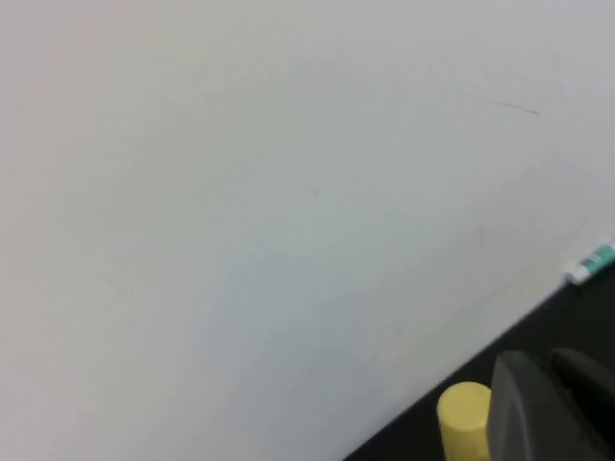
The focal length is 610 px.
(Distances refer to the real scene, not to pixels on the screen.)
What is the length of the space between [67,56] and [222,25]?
0.12 meters

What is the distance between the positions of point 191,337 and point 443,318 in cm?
32.4

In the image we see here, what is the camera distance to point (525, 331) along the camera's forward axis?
0.83 metres

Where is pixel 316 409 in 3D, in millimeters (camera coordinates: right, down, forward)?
(11, 213, 728)

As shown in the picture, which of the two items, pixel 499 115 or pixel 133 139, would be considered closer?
pixel 133 139

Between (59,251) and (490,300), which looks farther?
(490,300)

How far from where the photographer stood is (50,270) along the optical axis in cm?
51.8

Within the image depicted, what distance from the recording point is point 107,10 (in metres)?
0.46

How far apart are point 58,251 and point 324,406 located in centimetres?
37.0

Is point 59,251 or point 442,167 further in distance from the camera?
point 442,167

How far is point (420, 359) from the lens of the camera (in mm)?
775

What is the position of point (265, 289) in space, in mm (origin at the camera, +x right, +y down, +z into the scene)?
(-43, 60, 620)

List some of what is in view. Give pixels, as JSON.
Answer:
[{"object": "cup", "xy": [463, 420]}]

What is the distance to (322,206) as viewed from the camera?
1.995ft

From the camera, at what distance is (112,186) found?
51.0 cm

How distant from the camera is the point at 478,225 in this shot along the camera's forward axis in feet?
2.37

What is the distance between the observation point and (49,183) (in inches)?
19.26

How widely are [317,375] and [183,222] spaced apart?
0.27 metres
